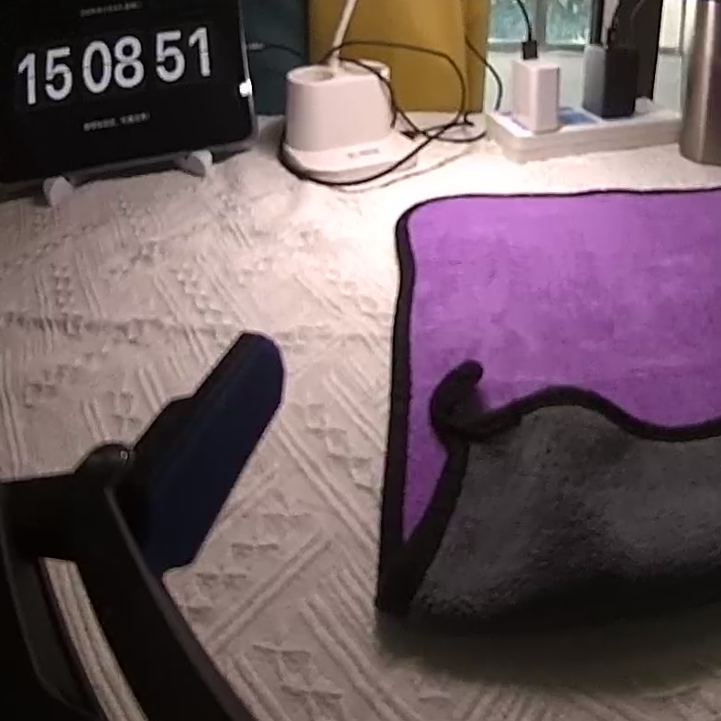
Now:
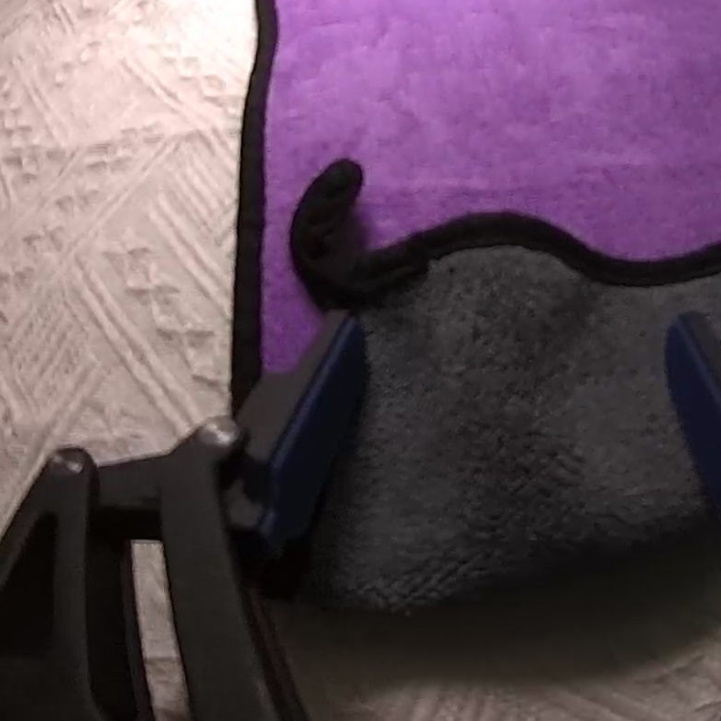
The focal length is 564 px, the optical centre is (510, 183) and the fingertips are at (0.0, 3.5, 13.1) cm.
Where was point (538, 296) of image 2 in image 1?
[588, 432]
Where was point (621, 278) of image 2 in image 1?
[653, 435]
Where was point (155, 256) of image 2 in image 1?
[328, 410]
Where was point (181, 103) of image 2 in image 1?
[344, 314]
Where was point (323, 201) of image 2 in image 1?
[454, 384]
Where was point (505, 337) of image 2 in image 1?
[565, 452]
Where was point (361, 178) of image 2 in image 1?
[481, 372]
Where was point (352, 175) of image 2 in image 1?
[475, 370]
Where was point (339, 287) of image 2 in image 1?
[462, 430]
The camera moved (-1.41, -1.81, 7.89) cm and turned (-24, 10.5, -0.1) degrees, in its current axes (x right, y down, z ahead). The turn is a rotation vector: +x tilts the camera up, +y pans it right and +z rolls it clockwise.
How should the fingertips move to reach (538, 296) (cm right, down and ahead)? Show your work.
Same point in image 1: (588, 432)
Lens distortion: too large to triangulate
Estimated depth ~ 11.4 cm
Right of the camera = (x - centre x) * depth / focal length = (538 - 510) * 11.4 / 564 = 0.6 cm
Down from the camera = (y - centre y) * depth / focal length = (296 - 183) * 11.4 / 564 = 2.3 cm
Offset = (right, down, depth) - fingertips = (0.6, 2.3, 11.4) - (0.0, 3.5, 13.1) = (0.6, -1.2, -1.7) cm
Between the fingers? maybe
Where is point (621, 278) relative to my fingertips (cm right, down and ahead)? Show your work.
Same point in image 1: (653, 435)
Lens distortion: too large to triangulate
Estimated depth ~ 14.5 cm
Right of the camera = (x - centre x) * depth / focal length = (621 - 510) * 14.5 / 564 = 2.9 cm
Down from the camera = (y - centre y) * depth / focal length = (278 - 183) * 14.5 / 564 = 2.4 cm
Offset = (right, down, depth) - fingertips = (2.9, 2.4, 14.5) - (0.0, 3.5, 13.1) = (2.9, -1.1, 1.4) cm
Between the fingers? no
